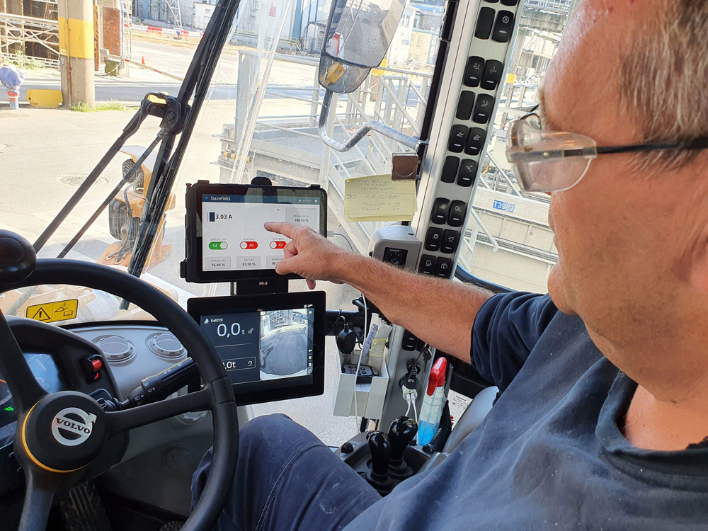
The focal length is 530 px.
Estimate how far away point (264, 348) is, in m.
1.375
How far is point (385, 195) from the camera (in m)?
1.496
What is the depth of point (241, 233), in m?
1.273
